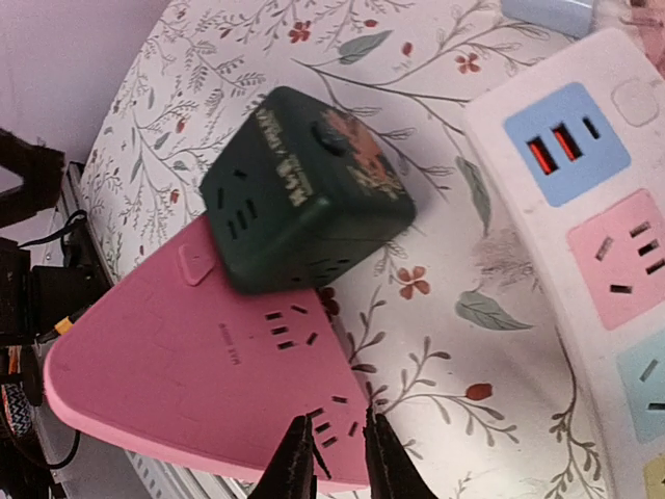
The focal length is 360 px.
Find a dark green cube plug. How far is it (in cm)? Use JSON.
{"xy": [303, 192], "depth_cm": 10.1}
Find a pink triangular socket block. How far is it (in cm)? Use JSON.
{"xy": [185, 371], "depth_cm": 10.1}
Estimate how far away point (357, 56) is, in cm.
17.0
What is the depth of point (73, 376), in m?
0.075
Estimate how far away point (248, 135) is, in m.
0.115
